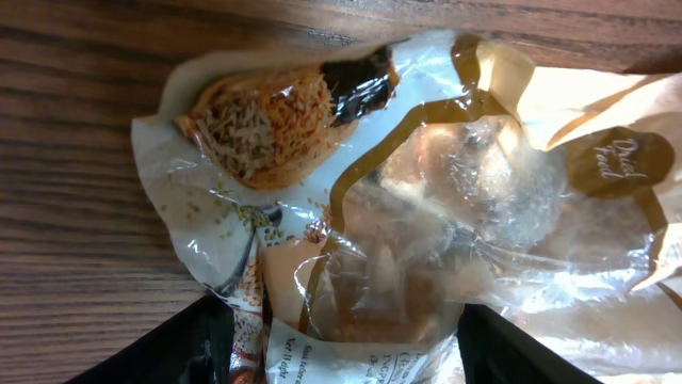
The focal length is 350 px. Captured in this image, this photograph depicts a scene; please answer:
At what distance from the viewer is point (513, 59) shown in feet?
0.304

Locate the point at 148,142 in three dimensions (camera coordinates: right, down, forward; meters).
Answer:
(-0.043, -0.011, 0.076)

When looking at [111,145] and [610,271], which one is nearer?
[111,145]

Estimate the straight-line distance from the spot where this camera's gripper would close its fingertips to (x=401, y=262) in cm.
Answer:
2.3

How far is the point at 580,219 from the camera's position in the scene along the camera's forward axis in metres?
0.112

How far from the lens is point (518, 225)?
0.106 m

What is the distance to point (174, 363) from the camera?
69 mm

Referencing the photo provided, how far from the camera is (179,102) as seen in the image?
78 mm

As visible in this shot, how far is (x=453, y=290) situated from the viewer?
0.095m

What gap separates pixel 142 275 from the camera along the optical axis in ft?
0.324

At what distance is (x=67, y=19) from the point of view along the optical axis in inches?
2.80

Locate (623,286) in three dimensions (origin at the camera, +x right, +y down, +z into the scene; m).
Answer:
(0.099, 0.033, 0.120)

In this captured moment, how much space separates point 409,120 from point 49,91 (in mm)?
83

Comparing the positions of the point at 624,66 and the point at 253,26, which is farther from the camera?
the point at 624,66

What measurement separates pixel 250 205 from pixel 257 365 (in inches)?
1.73

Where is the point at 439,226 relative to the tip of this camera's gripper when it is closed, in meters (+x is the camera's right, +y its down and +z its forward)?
(0.029, -0.024, 0.003)

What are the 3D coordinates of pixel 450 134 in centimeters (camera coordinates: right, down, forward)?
(2.9, -1.5, 9.2)

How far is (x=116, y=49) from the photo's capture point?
7.5cm

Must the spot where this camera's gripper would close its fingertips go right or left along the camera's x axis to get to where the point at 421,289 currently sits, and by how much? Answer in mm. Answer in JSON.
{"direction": "right", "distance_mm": 22}

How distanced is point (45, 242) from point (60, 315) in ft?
0.080

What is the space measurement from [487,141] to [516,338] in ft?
0.167

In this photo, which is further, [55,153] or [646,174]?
[646,174]

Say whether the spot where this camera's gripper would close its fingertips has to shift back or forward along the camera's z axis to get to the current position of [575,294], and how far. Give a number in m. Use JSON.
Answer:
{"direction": "forward", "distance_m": 0.022}

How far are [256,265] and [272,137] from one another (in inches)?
1.18

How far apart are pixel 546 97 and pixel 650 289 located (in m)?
0.085
